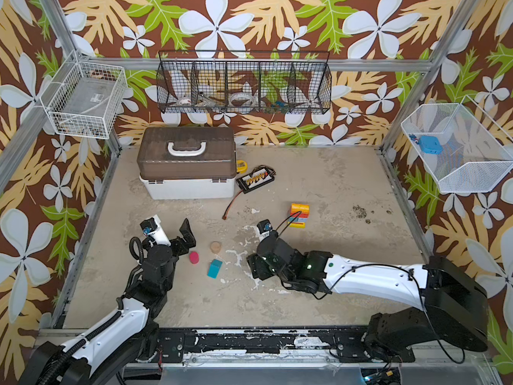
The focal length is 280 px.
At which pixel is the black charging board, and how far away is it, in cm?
(261, 175), 111.0 cm
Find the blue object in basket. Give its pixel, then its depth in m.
(428, 145), 0.871 m
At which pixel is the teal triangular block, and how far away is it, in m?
(213, 267), 0.886 m
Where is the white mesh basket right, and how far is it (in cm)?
(461, 151), 83.5 cm
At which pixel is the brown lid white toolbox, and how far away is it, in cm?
(189, 163), 89.1 cm
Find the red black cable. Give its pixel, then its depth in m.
(225, 216), 1.012 m
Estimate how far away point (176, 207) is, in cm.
104.1
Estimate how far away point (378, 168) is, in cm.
117.2
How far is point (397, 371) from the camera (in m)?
0.723
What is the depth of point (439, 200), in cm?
93.6
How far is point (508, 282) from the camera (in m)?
0.692
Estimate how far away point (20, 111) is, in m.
0.710
